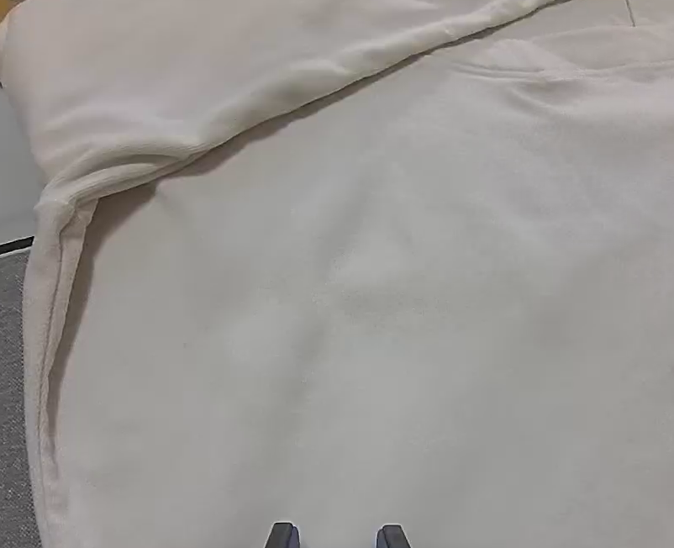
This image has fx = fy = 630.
What distance is point <150, 497> from the camera at (mm)?
196 mm
Quick one: depth of point <33, 354> (mm)?
208 mm
depth of point <653, 325>
Give it in mm.
234 mm
